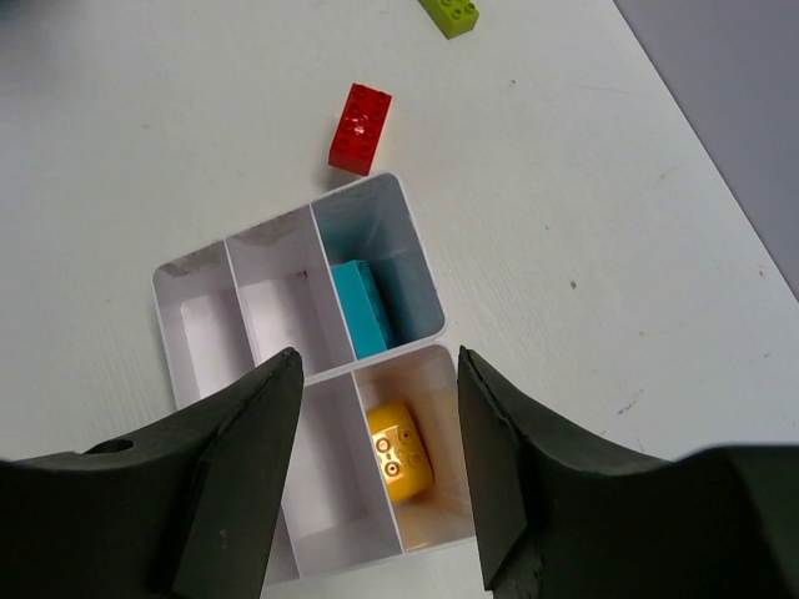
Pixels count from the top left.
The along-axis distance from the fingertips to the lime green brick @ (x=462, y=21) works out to 41.3 centimeters.
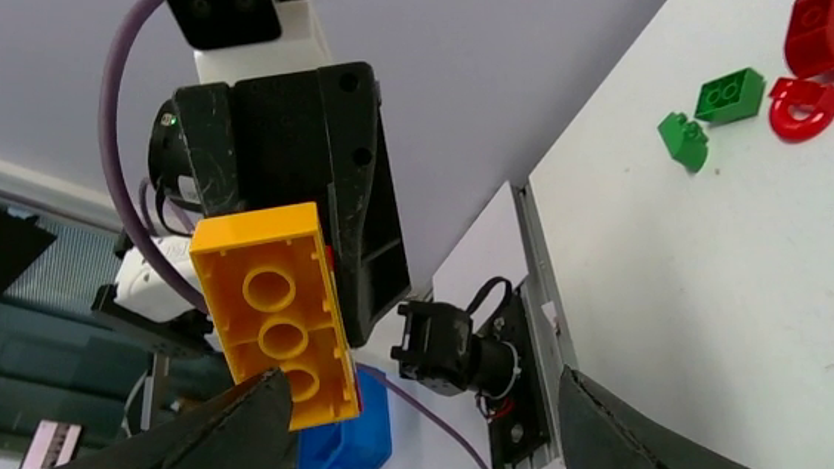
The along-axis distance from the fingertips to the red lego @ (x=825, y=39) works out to 30.5 centimeters.
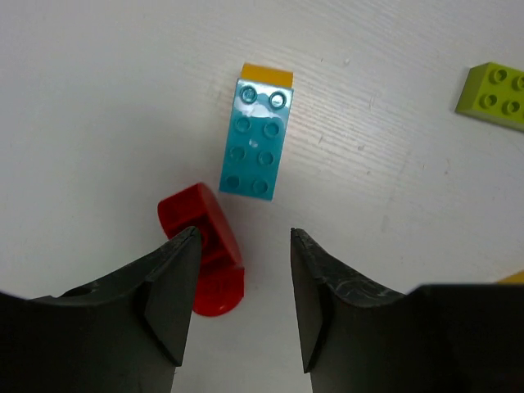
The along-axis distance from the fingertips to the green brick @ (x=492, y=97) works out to 10.4 centimeters.
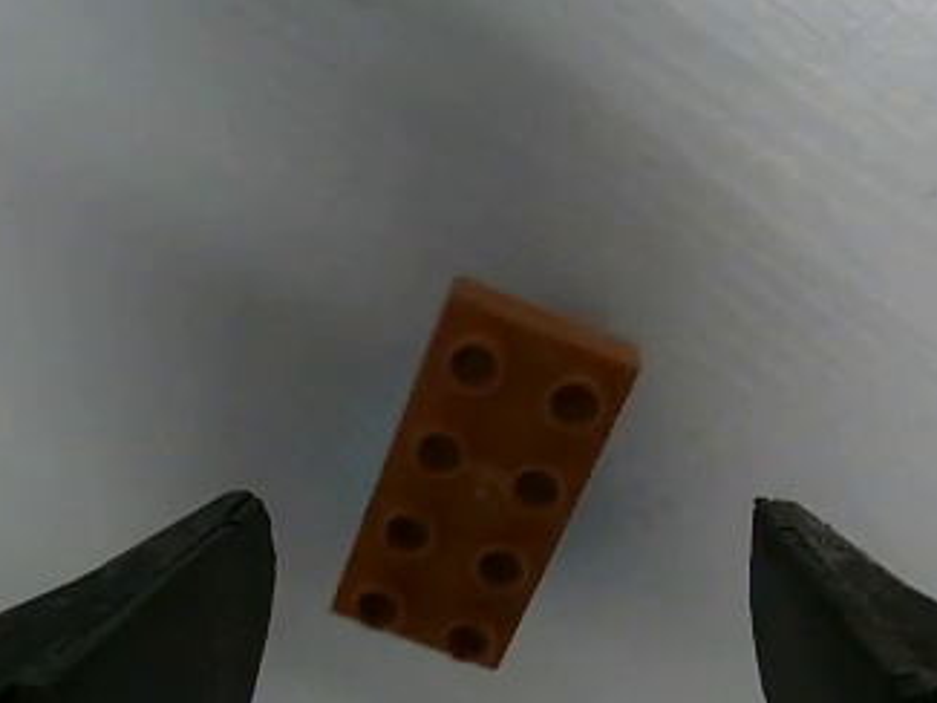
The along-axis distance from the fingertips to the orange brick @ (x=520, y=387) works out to 2.9 centimeters.
